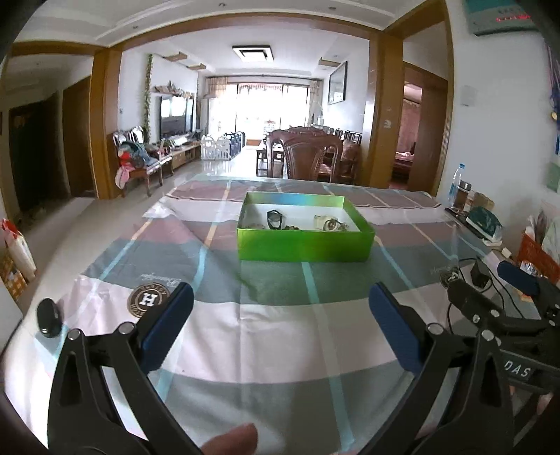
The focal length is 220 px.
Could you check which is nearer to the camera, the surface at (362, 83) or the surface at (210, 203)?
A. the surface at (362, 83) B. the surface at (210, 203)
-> B
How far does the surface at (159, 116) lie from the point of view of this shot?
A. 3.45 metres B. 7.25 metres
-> A
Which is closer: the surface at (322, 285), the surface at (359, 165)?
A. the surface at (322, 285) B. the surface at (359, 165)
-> A
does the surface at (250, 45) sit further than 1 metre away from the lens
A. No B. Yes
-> B
